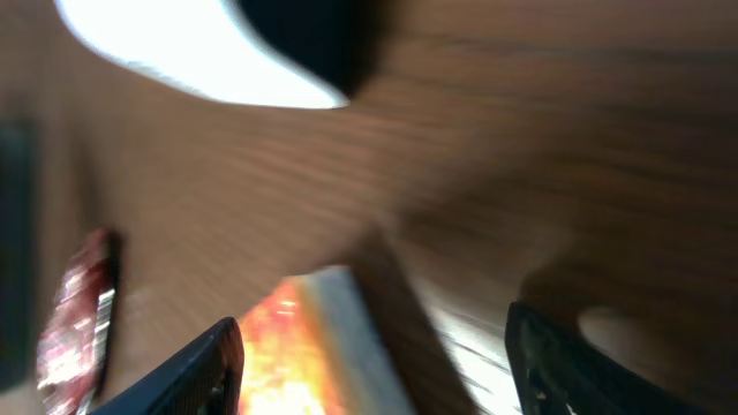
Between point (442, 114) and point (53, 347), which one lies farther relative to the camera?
point (53, 347)

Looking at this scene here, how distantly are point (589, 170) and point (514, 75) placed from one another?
3.0 centimetres

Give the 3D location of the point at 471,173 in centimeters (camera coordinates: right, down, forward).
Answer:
(2.9, -0.9, 10.4)

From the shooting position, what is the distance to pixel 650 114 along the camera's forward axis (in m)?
0.079

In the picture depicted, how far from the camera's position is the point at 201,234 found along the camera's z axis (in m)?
0.192

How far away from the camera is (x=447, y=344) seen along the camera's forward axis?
0.109m

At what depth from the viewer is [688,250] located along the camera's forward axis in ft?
0.247

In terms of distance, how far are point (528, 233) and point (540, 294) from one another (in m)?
0.015

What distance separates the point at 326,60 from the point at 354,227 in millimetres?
55

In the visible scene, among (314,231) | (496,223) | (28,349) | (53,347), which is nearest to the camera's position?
(496,223)

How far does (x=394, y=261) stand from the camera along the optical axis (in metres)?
0.120

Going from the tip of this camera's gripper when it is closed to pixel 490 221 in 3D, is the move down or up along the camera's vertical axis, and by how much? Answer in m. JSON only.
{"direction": "up", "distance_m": 0.031}

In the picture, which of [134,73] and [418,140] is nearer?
[418,140]

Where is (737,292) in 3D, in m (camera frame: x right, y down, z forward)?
(0.071, 0.017, 0.071)

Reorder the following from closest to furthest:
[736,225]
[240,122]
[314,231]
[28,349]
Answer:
1. [736,225]
2. [314,231]
3. [240,122]
4. [28,349]

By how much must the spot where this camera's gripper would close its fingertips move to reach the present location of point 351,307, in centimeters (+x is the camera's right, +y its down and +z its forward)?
(-0.5, -0.2, 2.8)

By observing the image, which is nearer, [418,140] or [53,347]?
[418,140]

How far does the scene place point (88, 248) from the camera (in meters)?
0.269

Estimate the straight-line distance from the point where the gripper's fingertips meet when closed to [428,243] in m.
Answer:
0.035

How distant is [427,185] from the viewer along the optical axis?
11.2 cm

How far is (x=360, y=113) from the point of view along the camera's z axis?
0.127m

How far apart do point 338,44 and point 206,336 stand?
0.093 metres

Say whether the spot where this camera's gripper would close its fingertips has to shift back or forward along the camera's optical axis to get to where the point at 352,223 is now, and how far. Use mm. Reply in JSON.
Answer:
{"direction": "forward", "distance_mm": 35}

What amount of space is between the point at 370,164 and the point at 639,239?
0.076 m

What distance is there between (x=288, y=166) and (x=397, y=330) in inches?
2.95

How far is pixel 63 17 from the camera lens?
0.328m

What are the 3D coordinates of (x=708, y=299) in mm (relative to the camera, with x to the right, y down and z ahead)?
(68, 19, 74)
